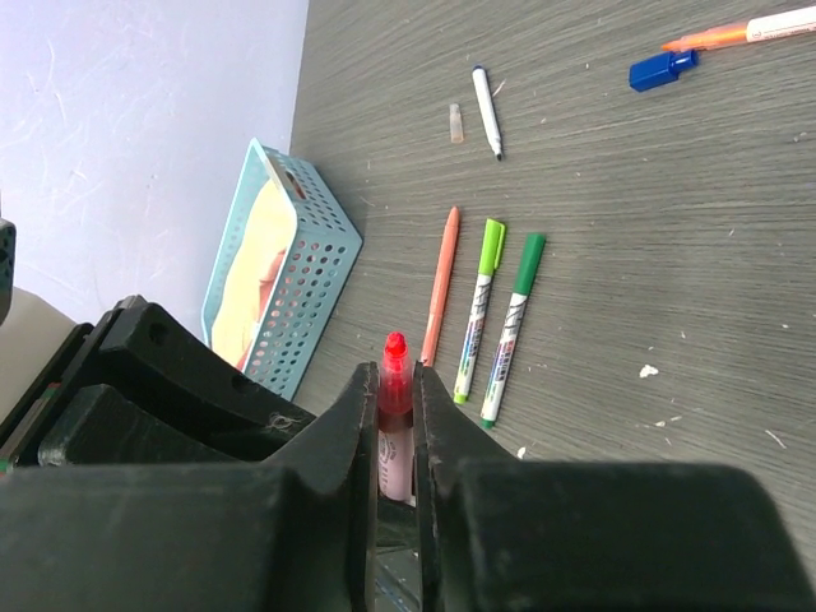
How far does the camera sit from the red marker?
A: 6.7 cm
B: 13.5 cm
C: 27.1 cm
B

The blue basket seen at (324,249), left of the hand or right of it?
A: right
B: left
B

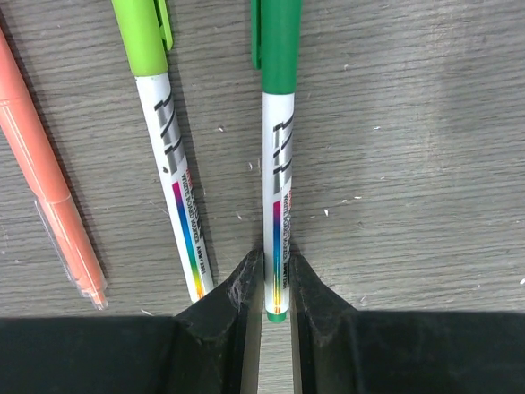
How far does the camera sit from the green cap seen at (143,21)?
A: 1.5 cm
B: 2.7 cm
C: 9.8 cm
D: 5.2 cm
C

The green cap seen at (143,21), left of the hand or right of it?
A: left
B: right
A

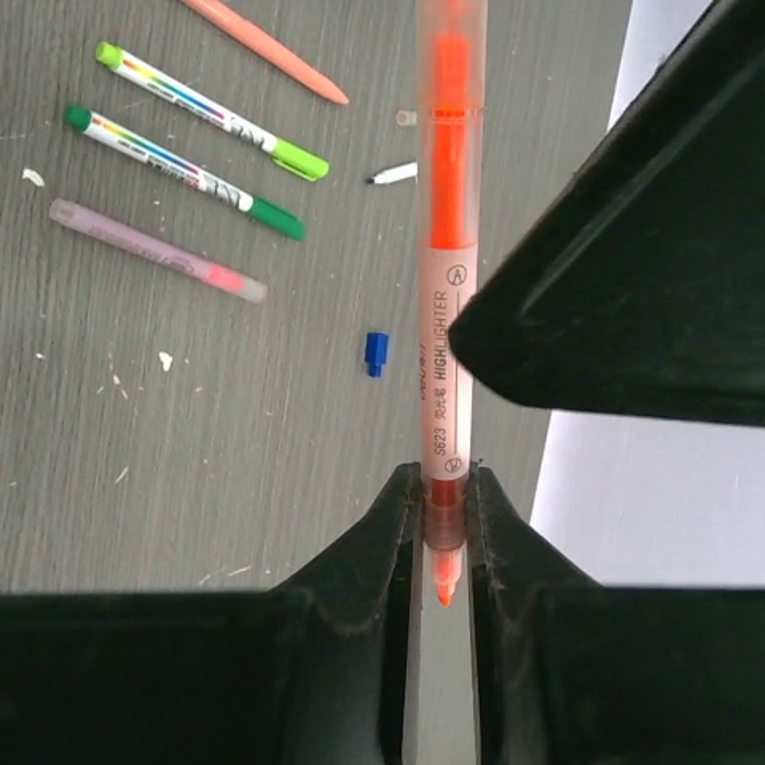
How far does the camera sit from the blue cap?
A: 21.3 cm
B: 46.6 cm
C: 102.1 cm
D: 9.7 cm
B

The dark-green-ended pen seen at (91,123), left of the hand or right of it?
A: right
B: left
B

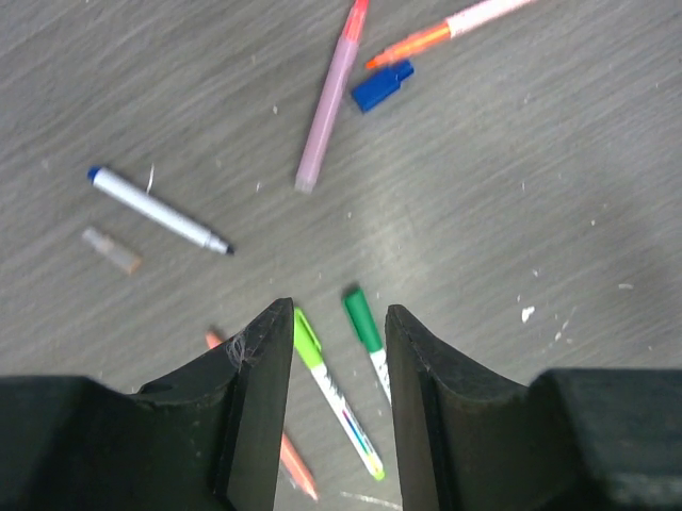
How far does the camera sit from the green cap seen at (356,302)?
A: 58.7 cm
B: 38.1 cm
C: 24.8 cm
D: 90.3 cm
C

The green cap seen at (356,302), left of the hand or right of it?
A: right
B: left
A

